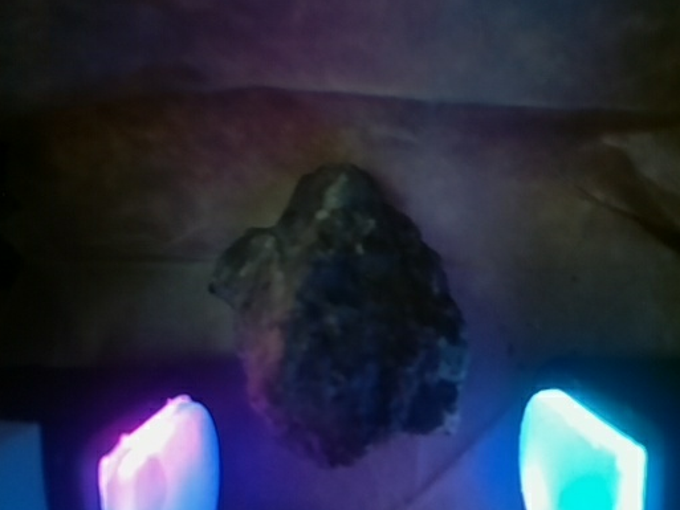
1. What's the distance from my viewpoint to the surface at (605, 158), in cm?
6.3 centimetres
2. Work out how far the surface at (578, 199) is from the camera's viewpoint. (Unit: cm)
6.9 centimetres
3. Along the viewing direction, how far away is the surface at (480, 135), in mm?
65 millimetres
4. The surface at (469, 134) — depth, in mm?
65 millimetres
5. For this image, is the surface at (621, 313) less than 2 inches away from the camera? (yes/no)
no
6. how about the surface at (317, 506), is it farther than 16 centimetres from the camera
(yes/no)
no
